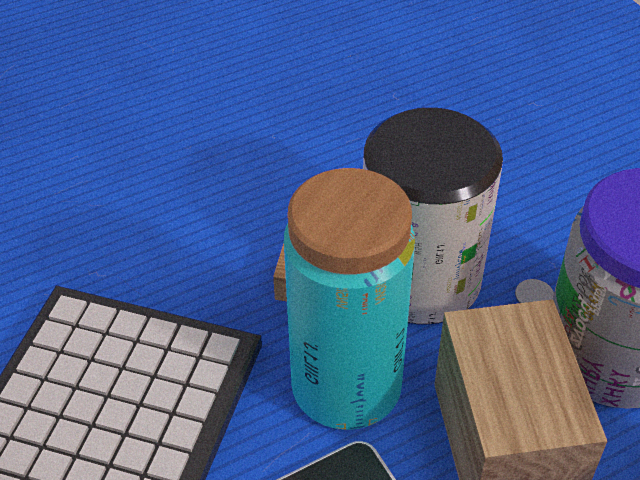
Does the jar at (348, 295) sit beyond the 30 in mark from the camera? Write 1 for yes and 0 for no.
0

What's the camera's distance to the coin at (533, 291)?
Roughly 23.5 in

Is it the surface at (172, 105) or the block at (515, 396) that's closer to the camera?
The block at (515, 396)

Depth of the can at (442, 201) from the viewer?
Roughly 19.8 in

